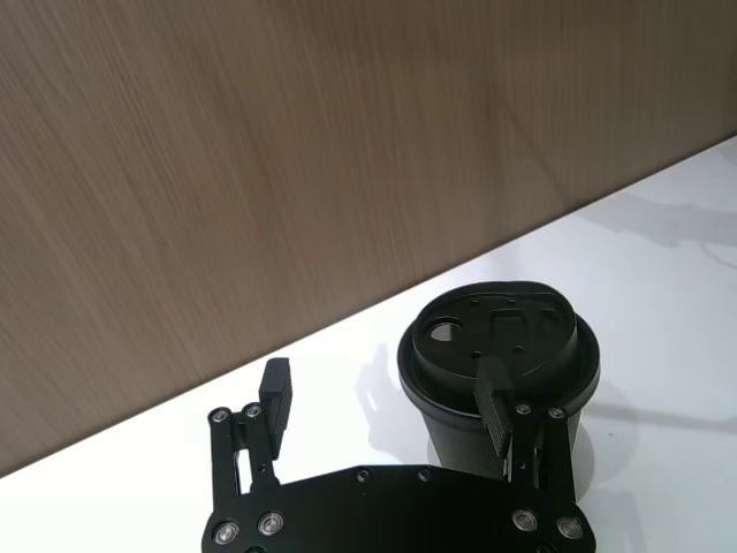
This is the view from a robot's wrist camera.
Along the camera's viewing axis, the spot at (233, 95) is 11.8 in out.
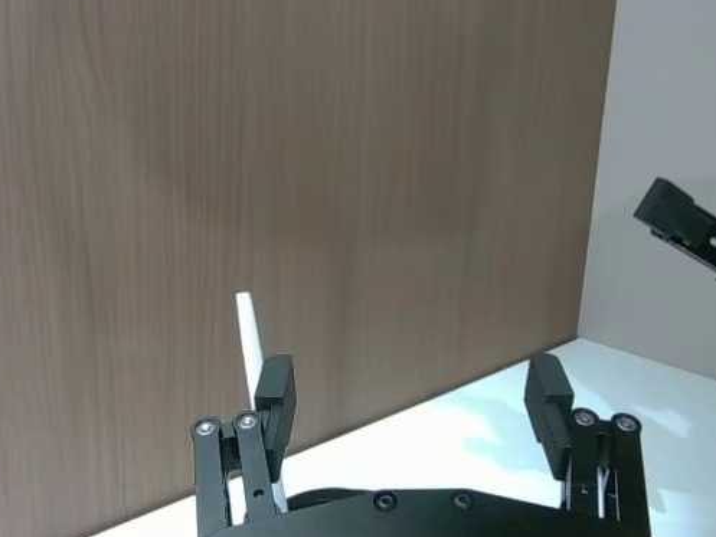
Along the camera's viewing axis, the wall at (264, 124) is 16.3 in out.
